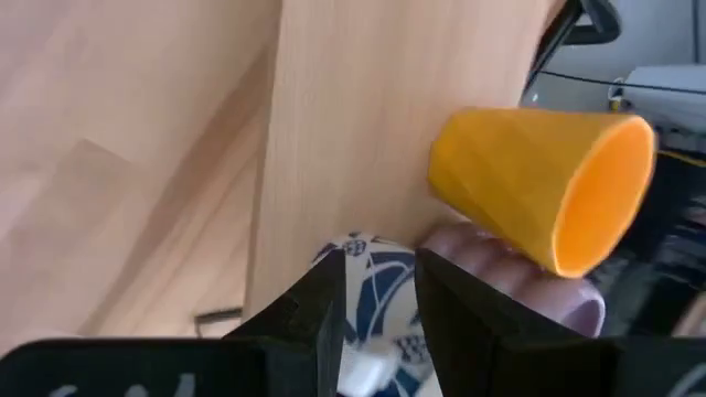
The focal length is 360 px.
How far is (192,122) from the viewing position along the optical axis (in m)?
0.297

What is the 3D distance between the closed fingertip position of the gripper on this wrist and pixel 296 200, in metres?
0.109

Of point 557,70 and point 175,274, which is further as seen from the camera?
point 557,70

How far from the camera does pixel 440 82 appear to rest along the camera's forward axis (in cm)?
23.1

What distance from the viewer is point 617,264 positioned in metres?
2.160

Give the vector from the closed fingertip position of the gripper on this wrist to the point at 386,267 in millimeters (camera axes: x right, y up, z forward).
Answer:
(9, -17, 79)

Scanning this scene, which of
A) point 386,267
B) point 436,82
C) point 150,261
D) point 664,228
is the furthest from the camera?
point 664,228

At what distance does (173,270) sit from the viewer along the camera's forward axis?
333mm

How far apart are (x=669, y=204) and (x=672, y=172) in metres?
0.167

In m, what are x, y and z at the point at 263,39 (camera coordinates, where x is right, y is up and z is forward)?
(-0.074, 0.137, 0.302)

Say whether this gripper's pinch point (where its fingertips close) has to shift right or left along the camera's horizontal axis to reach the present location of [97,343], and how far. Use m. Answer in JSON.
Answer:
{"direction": "left", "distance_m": 0.035}

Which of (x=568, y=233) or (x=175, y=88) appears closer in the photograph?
(x=568, y=233)

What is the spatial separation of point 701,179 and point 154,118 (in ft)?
7.739

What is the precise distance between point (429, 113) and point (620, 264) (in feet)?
8.280

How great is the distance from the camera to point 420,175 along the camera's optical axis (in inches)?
10.03

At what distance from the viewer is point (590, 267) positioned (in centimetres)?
20.7

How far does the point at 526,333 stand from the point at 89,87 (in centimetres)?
30.8

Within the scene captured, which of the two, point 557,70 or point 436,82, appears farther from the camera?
point 557,70

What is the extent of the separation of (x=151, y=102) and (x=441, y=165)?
0.738ft

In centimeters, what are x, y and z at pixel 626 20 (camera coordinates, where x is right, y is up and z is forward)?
(154.1, 100.7, 197.8)

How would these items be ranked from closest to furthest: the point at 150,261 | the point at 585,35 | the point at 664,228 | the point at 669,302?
the point at 150,261, the point at 585,35, the point at 664,228, the point at 669,302

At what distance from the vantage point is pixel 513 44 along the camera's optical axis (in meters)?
0.251

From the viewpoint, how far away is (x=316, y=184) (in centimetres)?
21.2

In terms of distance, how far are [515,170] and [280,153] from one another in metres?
0.125

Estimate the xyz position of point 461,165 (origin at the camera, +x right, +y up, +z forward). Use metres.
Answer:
(0.069, 0.021, 0.220)

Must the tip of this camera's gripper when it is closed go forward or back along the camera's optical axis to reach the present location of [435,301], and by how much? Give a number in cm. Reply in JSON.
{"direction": "back", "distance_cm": 2.2}

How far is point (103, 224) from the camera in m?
0.289
